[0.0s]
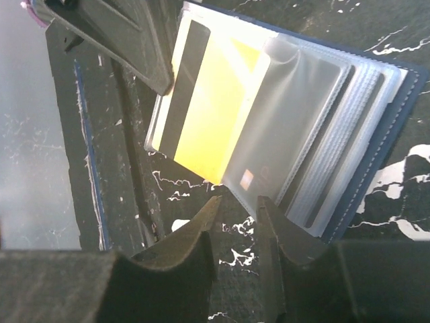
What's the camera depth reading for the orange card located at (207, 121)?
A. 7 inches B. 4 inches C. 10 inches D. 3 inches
A.
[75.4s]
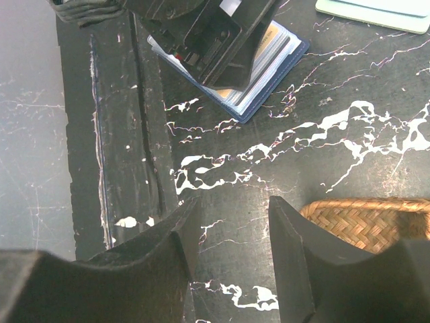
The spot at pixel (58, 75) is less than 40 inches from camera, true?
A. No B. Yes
B.
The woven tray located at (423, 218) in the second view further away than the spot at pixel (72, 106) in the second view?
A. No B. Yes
A.
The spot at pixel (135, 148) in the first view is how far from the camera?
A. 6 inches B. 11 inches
B.
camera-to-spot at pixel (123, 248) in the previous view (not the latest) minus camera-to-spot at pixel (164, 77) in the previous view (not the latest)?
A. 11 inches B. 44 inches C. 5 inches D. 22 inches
C.
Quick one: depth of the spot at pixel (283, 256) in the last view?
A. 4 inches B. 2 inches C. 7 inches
A.
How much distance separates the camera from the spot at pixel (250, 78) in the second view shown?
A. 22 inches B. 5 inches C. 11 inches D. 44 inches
C.
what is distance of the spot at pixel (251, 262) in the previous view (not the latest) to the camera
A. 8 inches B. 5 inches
A.
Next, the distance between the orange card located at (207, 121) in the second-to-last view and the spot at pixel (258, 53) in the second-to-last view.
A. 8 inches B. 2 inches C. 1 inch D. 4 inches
B.
